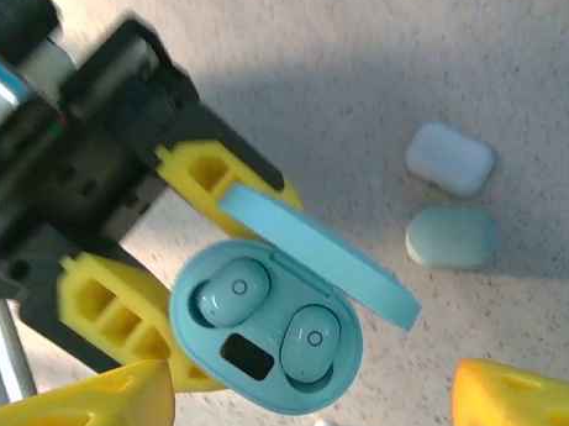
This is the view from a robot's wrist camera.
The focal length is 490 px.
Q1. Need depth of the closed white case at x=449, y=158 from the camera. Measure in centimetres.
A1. ~34.4 centimetres

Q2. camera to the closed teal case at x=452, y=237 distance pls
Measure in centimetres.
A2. ~32.0 centimetres

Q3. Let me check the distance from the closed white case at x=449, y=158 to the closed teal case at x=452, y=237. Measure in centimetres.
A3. ~6.1 centimetres

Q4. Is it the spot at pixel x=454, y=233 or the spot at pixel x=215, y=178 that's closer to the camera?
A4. The spot at pixel x=215, y=178

